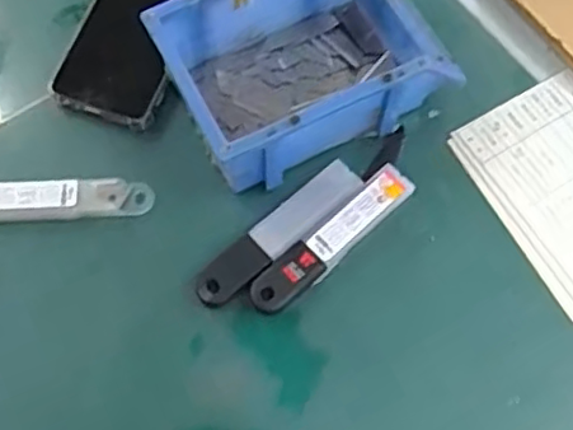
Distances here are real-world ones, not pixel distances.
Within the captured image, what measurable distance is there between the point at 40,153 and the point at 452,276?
288mm

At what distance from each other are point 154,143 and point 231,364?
0.161 meters

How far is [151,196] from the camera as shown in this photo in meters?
0.498

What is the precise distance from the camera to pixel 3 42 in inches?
21.48

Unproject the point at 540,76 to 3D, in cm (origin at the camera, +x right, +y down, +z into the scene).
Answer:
(17.9, -9.7, 53.0)

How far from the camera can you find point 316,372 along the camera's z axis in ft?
1.500

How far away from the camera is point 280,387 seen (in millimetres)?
453

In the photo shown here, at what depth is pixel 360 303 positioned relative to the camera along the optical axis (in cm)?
47.5

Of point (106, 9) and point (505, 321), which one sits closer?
point (505, 321)

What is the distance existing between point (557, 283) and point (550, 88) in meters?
0.140

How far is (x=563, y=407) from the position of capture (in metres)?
0.452

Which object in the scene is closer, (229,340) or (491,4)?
(229,340)

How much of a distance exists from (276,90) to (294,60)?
1.06 inches

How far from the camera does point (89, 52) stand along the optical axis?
52.0cm

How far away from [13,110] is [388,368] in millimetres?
310

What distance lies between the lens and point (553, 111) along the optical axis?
0.520 meters

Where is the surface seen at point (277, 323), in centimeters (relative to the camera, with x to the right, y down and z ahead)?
(-0.6, 6.8, 46.8)

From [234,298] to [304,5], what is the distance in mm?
210

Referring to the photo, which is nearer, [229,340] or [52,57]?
[229,340]

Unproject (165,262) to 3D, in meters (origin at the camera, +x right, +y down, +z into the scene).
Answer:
(-0.078, 0.031, 0.478)

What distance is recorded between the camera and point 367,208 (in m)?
0.479
